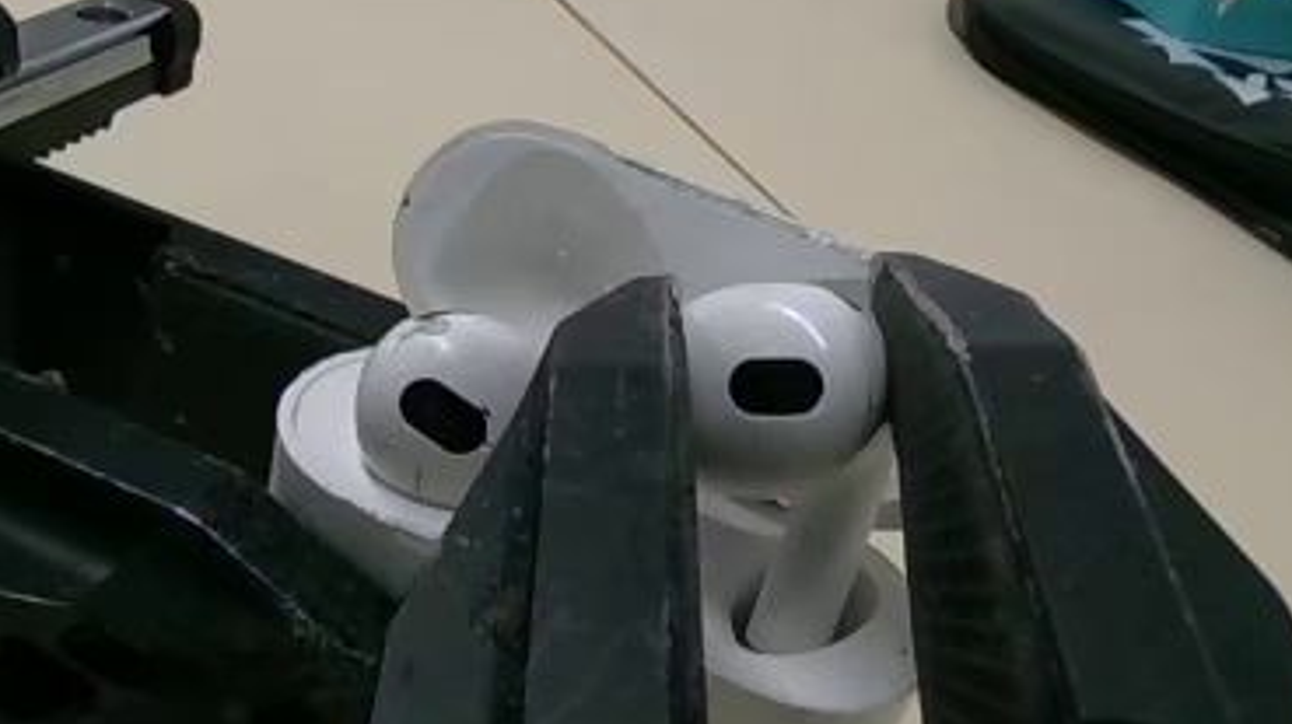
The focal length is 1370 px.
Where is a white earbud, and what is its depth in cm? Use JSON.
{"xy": [786, 365], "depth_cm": 9.2}
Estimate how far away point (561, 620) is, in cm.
6.3
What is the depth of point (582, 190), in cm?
10.5
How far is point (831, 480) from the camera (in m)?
0.093
